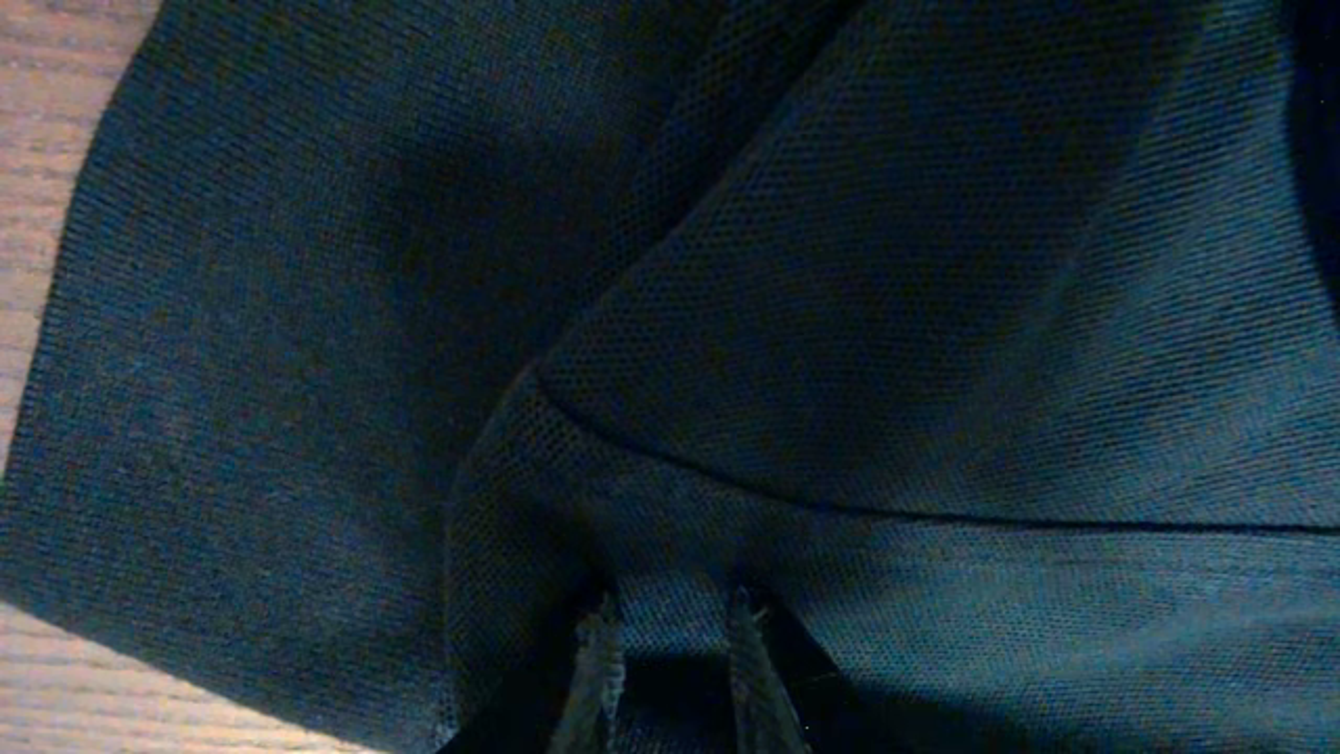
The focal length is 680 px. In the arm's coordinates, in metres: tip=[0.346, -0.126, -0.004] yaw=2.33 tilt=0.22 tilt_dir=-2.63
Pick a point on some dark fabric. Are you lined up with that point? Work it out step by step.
Dark fabric: pixel (666, 300)
Where the gripper would land: (666, 604)
Offset right in the picture ≈ 0.000 m
Offset up in the picture ≈ 0.045 m
Picture right, in the arm's axes = (cos(yaw), sin(yaw)) = (cos(2.33), sin(2.33)) = (-0.688, 0.725)
Picture up, in the arm's axes = (-sin(yaw), cos(yaw)) = (-0.725, -0.688)
Move = offset right × picture right + offset up × picture up = 0.000 × (-0.688, 0.725) + 0.045 × (-0.725, -0.688) = (-0.033, -0.031) m
Goal = tip + move = (0.346, -0.126) + (-0.033, -0.031) = (0.313, -0.157) m
Length of the move = √((-0.033)² + (-0.031)²) = 0.045 m
Lined up (within 0.02 m)? 0.045 ≥ 0.02, so no
